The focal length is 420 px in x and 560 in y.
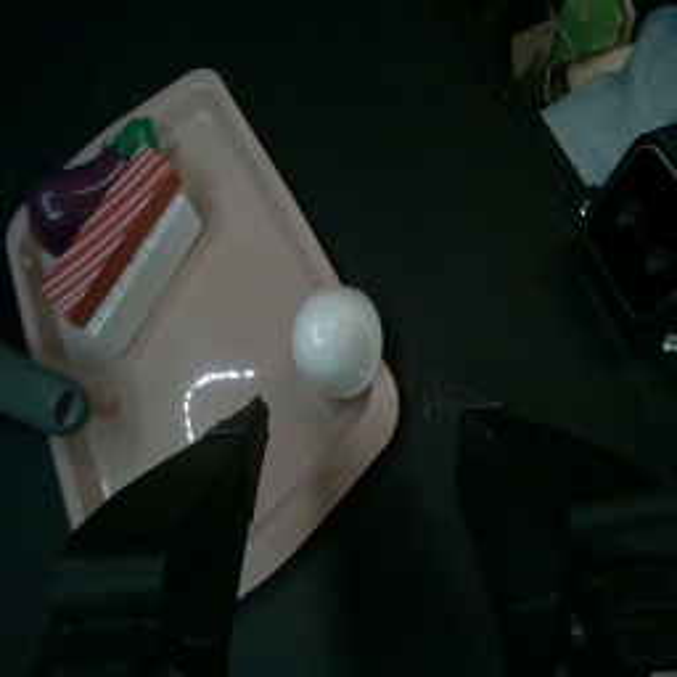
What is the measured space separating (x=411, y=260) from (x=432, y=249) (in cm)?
1.1

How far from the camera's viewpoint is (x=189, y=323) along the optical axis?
0.215 m

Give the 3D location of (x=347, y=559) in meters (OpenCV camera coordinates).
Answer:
(0.003, 0.071, 0.180)

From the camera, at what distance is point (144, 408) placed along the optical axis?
20.9cm

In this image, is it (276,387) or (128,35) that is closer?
(276,387)

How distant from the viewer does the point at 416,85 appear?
23.0 cm

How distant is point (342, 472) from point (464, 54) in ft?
0.613

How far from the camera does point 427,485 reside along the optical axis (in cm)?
18.2

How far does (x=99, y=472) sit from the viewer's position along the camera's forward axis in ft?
0.667

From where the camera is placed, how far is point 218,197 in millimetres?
231

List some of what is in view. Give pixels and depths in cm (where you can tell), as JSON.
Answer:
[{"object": "pink tray", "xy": [239, 159], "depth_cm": 23.5}, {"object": "striped cake slice", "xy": [117, 226]}]

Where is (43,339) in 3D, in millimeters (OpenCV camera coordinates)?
(-157, -1, 218)

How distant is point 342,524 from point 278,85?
18.9 cm

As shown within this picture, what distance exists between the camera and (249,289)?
0.214 meters

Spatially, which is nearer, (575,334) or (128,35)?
(575,334)

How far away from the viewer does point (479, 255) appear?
0.201 m

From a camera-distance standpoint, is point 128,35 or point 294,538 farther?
point 128,35

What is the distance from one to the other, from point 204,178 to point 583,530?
0.222 m
